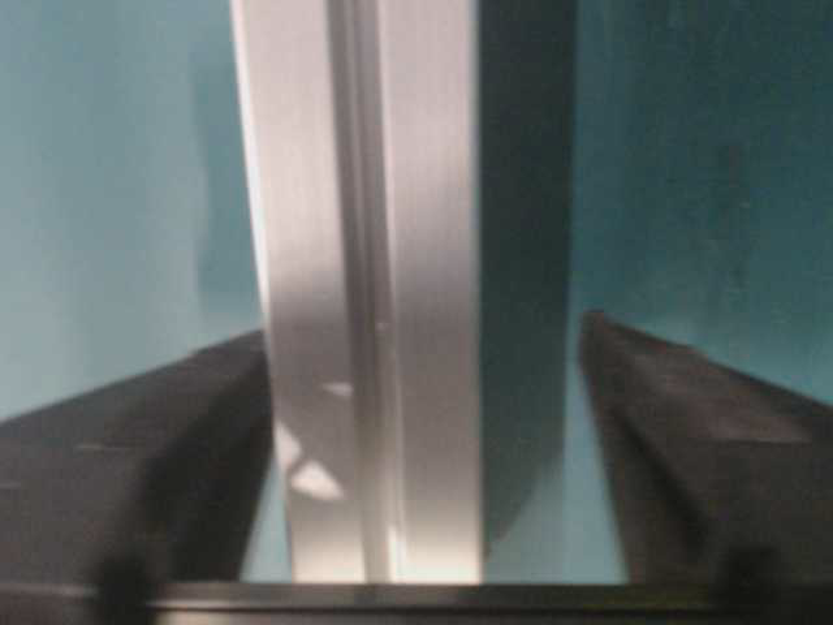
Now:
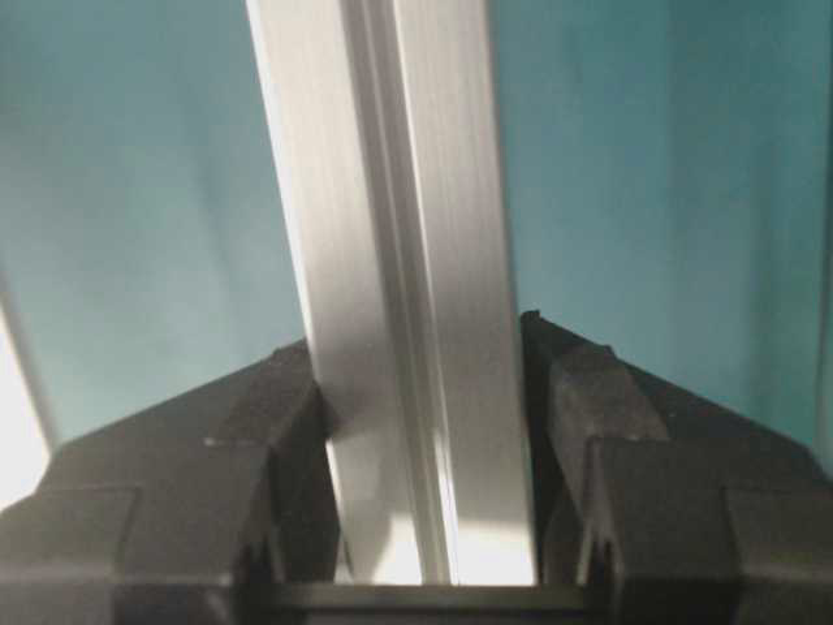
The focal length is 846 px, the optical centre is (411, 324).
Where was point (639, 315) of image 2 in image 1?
out of view
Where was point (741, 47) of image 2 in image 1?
out of view
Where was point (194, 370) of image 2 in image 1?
out of view
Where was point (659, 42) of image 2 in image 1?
out of view
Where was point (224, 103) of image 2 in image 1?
out of view
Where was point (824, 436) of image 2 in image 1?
out of view
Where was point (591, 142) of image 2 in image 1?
[762, 376]
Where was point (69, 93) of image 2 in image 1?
out of view
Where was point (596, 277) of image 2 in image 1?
out of view
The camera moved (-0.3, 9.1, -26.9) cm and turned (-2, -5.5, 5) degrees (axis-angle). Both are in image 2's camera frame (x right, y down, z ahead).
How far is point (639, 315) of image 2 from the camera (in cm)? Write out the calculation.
Same point in image 1: out of view, so can't triangulate
Depth by eye: about 46.9 cm
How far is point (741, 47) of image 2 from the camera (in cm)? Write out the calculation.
Same point in image 1: out of view, so can't triangulate
Depth by eye: about 41.4 cm
